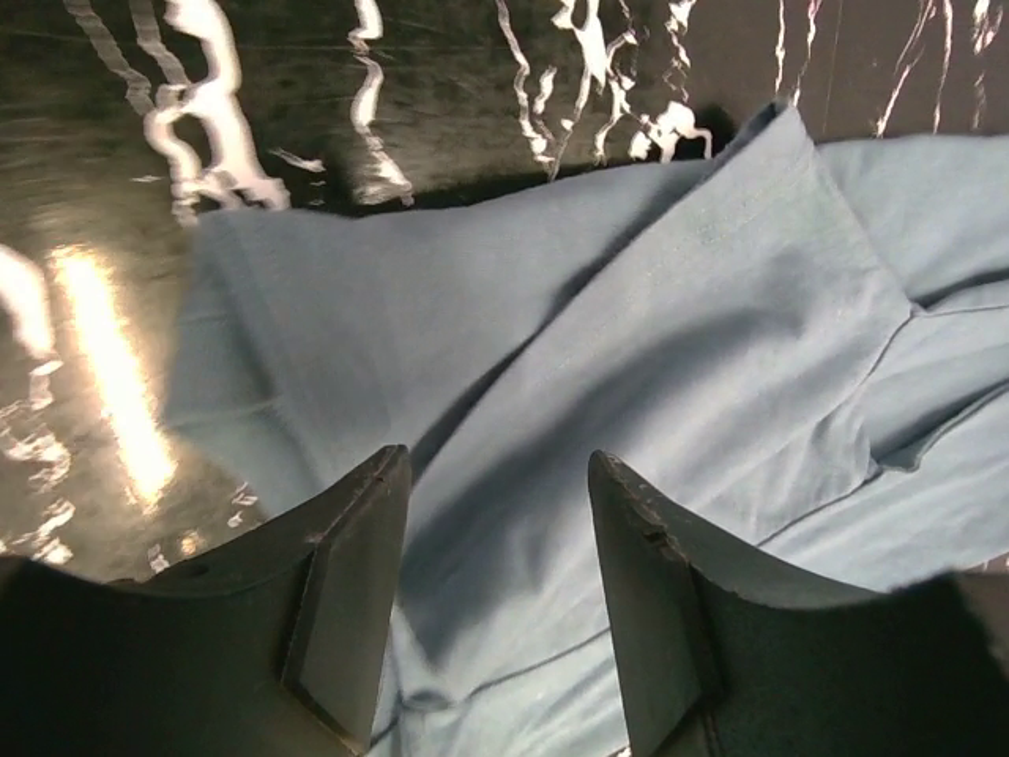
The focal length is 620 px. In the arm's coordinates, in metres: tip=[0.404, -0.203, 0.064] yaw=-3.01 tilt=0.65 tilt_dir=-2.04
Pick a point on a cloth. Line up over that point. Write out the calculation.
Cloth: pixel (631, 284)
Where the gripper would land: (452, 412)
Gap right in the picture ~ 0.057 m
Gap up in the picture ~ 0.035 m
Picture right, in the arm's axes = (cos(yaw), sin(yaw)) = (cos(-3.01), sin(-3.01)) = (-0.991, -0.131)
Picture up, in the arm's axes = (-sin(yaw), cos(yaw)) = (0.131, -0.991)
Move = gap right * picture right + gap up * picture up = 0.057 * (-0.991, -0.131) + 0.035 * (0.131, -0.991) = (-0.052, -0.042) m
Goal = tip + move = (0.404, -0.203) + (-0.052, -0.042) = (0.352, -0.245) m
Length of the move = sqrt((-0.052)**2 + (-0.042)**2) = 0.067 m
Lined up before the move (within 0.02 m)? 0.067 >= 0.02, so no
